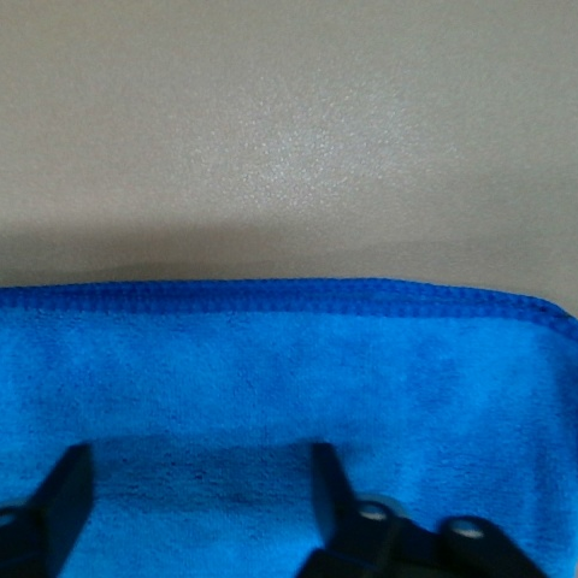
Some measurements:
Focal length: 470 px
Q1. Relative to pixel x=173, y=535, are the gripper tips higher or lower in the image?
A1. higher

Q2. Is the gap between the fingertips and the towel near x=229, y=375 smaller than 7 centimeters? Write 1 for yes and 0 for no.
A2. 1

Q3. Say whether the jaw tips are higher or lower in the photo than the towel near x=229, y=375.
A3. lower

